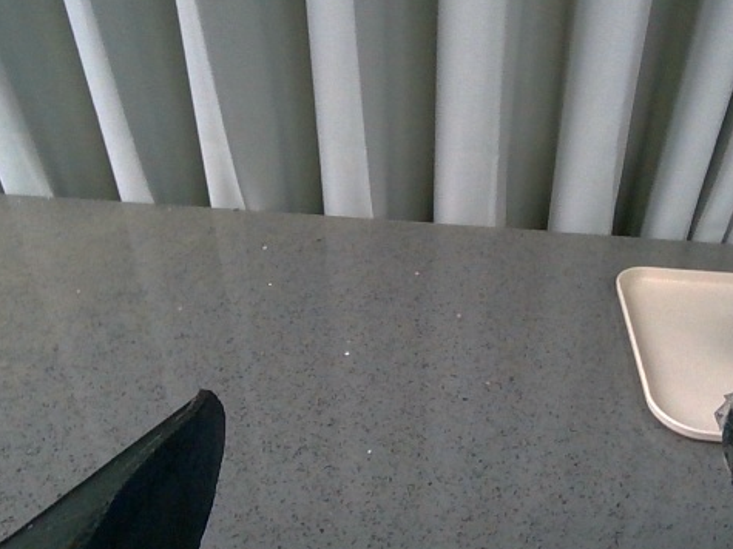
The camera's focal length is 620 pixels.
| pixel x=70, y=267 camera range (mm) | 644 |
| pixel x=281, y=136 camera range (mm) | 718 |
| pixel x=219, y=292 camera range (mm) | 592 |
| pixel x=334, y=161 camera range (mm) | 694 |
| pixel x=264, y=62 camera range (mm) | 661 |
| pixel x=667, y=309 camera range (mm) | 542 |
